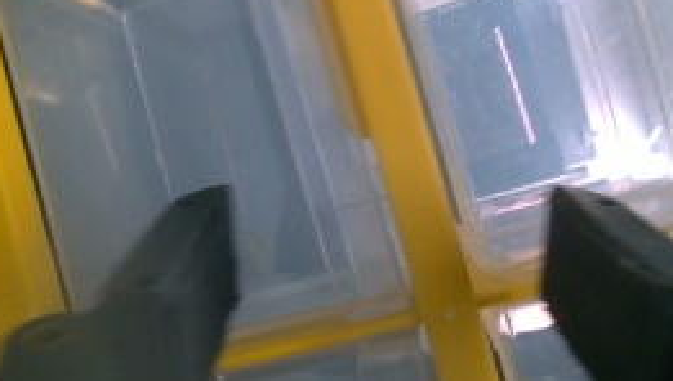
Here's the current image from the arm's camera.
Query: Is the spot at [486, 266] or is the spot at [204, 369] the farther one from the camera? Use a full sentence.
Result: Between the spot at [204, 369] and the spot at [486, 266], the one that lies farther from the camera is the spot at [486, 266].
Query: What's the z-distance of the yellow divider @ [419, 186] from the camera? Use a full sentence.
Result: The distance between the camera and the yellow divider @ [419, 186] comes out to 11.3 cm.
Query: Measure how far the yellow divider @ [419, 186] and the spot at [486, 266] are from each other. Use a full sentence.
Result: The segment joining the yellow divider @ [419, 186] and the spot at [486, 266] has a length of 2.2 cm.
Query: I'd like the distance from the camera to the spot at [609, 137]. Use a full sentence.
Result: Relative to the camera, the spot at [609, 137] sits at a depth of 11.6 cm.
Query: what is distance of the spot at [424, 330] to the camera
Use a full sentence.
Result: In camera coordinates, the spot at [424, 330] has a depth of 11.3 cm.
